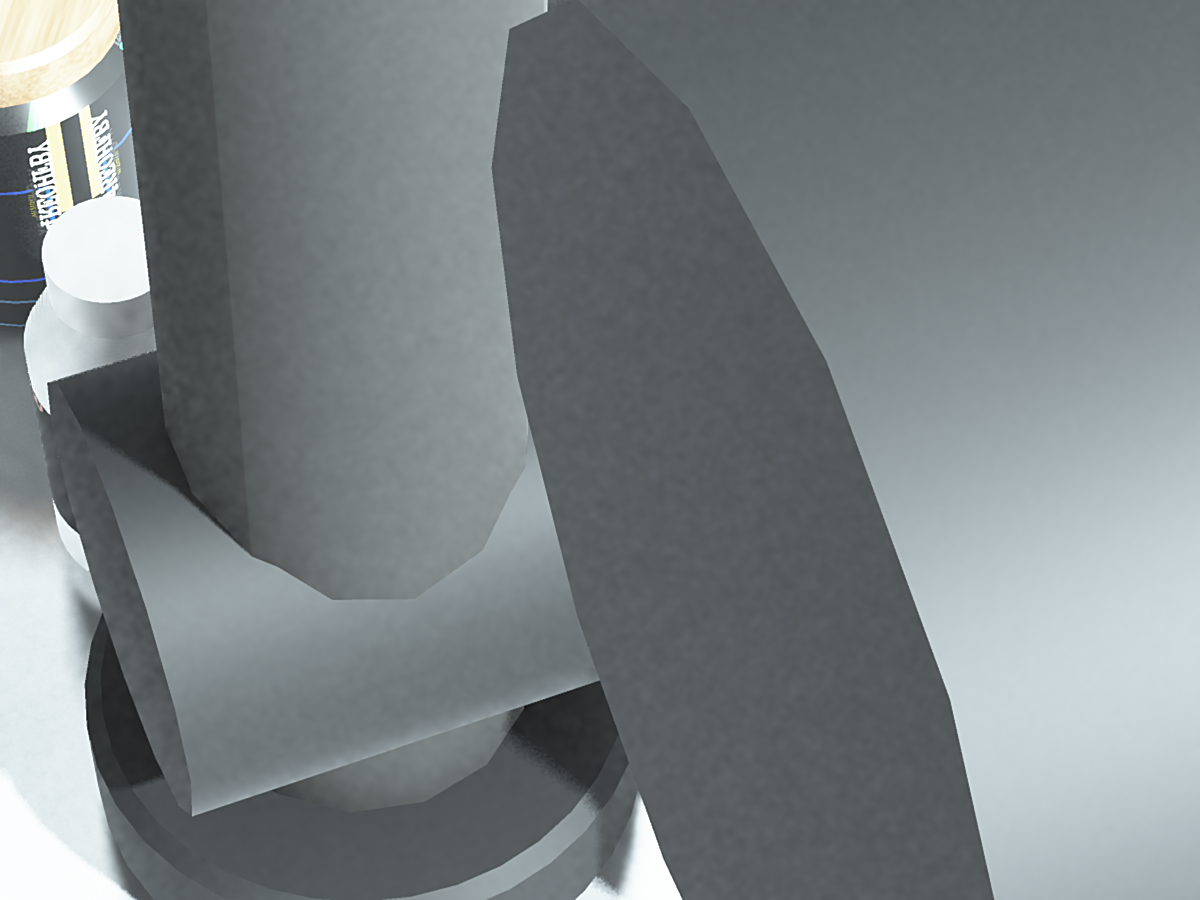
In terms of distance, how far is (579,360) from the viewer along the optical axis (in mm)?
293

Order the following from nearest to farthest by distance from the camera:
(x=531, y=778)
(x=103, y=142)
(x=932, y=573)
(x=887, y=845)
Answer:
(x=932, y=573) → (x=887, y=845) → (x=531, y=778) → (x=103, y=142)

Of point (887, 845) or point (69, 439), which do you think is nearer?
point (887, 845)

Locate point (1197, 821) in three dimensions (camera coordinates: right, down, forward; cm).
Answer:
(3.6, 2.3, 23.5)

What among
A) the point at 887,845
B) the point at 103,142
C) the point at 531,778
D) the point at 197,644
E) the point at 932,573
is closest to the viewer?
the point at 932,573

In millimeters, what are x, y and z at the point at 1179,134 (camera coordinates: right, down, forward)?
(36, -20, 241)

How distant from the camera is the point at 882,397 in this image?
0.758 ft

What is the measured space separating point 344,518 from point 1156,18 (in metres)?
0.50

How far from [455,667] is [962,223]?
55.5cm

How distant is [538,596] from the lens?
78.3cm

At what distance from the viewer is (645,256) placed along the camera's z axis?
0.26 m

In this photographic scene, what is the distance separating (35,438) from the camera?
0.94 metres

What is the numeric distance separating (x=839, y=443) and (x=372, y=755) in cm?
58.1

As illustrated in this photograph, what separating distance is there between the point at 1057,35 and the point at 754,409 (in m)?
0.03

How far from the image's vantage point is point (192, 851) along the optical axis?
0.84m

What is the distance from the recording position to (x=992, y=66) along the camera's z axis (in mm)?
245

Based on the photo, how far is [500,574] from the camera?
779mm

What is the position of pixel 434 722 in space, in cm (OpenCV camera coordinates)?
(-3.5, 5.7, 80.3)

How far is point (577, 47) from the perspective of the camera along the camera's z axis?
0.868 ft

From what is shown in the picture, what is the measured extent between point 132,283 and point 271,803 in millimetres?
118

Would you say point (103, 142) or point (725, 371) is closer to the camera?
point (725, 371)

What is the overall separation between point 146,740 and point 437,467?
14.9 cm

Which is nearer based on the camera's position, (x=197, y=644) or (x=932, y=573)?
(x=932, y=573)
